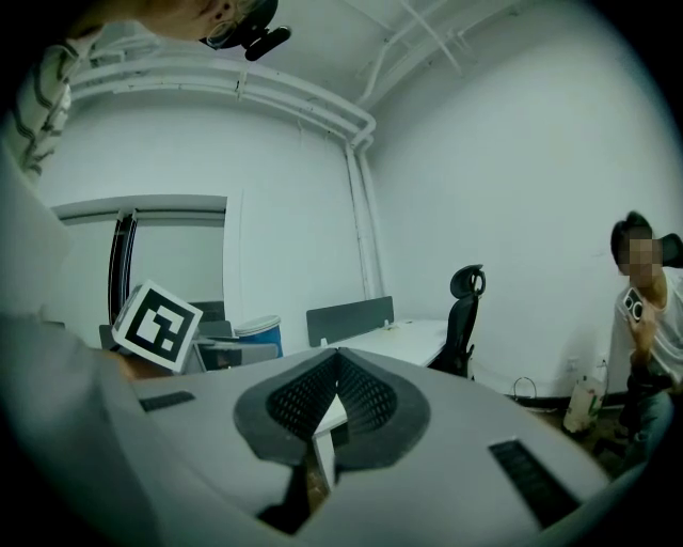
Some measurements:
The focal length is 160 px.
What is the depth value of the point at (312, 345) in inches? 37 in
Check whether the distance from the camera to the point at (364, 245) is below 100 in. yes
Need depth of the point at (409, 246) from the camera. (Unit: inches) 56 in
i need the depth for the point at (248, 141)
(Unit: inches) 40 in
